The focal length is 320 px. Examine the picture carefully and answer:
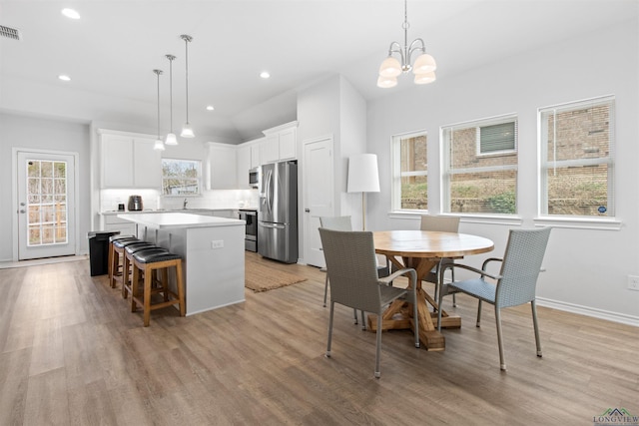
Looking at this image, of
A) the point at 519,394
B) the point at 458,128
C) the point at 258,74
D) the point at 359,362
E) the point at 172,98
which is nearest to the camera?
the point at 519,394

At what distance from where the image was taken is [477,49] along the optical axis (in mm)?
3529

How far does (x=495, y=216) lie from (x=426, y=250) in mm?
2027

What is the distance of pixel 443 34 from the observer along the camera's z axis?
137 inches

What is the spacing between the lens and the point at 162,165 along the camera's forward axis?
22.2 ft

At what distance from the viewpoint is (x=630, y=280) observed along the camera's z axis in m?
2.81

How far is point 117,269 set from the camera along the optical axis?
4.31m

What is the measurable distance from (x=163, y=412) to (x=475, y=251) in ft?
7.03

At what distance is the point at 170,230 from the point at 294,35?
2.65 meters

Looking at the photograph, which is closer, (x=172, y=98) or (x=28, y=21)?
(x=28, y=21)

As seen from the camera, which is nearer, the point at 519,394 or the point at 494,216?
the point at 519,394

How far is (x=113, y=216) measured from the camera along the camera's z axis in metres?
5.75

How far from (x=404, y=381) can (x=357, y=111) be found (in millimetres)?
3964

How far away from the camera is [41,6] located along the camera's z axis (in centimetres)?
309

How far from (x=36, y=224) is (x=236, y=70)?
4767mm

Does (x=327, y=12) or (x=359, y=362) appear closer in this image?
(x=359, y=362)

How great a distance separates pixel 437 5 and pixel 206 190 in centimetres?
596

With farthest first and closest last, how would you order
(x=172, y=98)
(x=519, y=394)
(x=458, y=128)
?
(x=172, y=98) → (x=458, y=128) → (x=519, y=394)

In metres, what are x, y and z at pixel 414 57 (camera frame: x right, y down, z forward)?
(1.19, -1.95, 3.95)

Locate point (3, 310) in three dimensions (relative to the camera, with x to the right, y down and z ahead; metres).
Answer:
(-3.19, 0.99, 3.19)

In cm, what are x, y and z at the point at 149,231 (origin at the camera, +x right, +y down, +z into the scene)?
(-227, 25, 420)

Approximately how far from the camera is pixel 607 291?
2922 millimetres

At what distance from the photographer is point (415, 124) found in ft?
14.5
